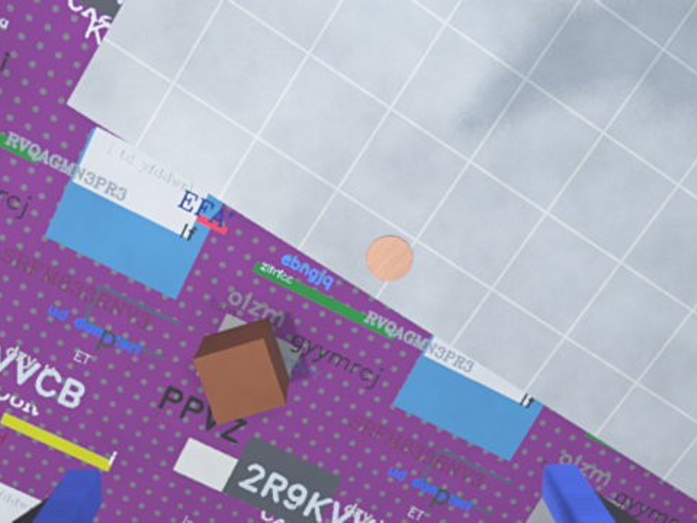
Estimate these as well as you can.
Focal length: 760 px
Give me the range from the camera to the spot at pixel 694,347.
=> 40.4 centimetres
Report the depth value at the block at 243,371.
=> 36.4 centimetres
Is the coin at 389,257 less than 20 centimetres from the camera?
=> No
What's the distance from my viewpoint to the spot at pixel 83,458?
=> 40.9 centimetres
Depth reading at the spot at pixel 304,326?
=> 39.7 centimetres
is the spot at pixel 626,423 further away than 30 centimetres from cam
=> Yes
